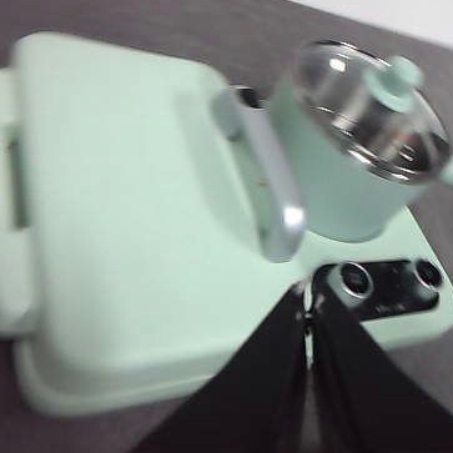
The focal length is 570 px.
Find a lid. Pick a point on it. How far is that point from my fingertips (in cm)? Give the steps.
Where the fingertips would meet: at (313, 301), depth ≈ 12.3 cm
Lid: at (365, 99), depth ≈ 45.7 cm
Forward = object depth − fingertip depth = 45.7 − 12.3 = 33.4 cm
Right of the fingertips ≈ 4.4 cm
Down from the fingertips ≈ -8.3 cm
Straight-line distance = √(forward² + right² + down²) = √(33.4² + 4.4² + (-8.3)²) = 34.7 cm
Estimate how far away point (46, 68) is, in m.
0.382
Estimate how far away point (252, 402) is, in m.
0.078
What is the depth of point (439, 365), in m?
0.514
